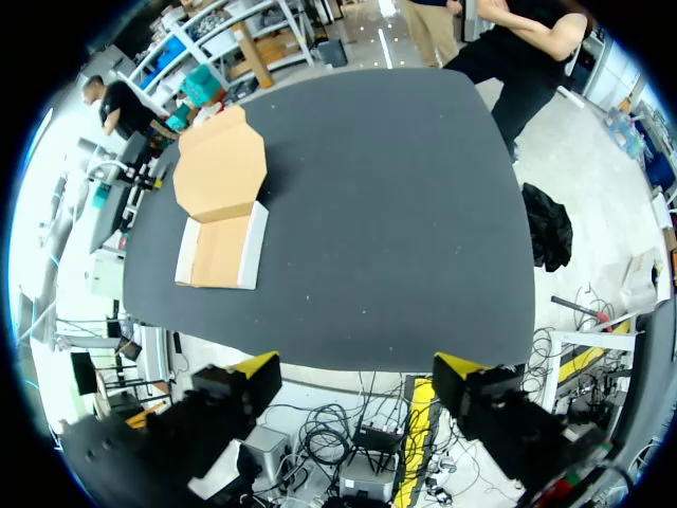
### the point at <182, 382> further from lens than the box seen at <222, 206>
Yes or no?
yes

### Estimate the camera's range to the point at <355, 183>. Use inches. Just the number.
13.4

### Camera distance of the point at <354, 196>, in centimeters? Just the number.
33.7

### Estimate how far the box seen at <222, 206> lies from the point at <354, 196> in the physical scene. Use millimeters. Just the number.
245

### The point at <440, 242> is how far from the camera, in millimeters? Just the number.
296

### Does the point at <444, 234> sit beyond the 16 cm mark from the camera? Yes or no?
yes

